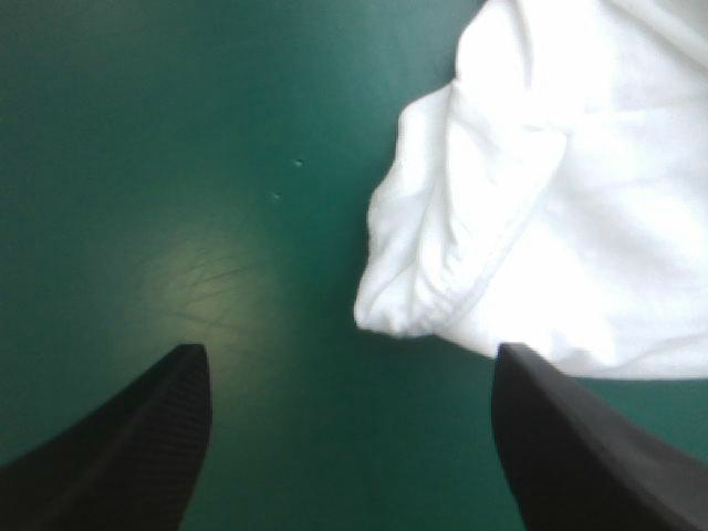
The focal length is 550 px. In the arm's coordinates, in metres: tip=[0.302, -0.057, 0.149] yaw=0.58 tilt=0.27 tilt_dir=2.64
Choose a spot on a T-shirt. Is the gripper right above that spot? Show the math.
T-shirt: at (531, 211)
Going straight down, the gripper lands at: (376, 314)
Offset right in the picture ≈ 0.048 m
Offset up in the picture ≈ 0.032 m
Picture right, in the arm's axes = (cos(yaw), sin(yaw)) = (cos(0.58), sin(0.58)) = (0.836, 0.548)
Picture up, in the arm's axes = (-sin(yaw), cos(yaw)) = (-0.548, 0.836)
Move = offset right × picture right + offset up × picture up = 0.048 × (0.836, 0.548) + 0.032 × (-0.548, 0.836) = (0.023, 0.053) m
Goal = tip + move = (0.302, -0.057) + (0.023, 0.053) = (0.325, -0.004) m
Distance to move = √(0.023² + 0.053²) = 0.058 m
Lined up (within 0.02 m)? 0.058 ≥ 0.02, so no
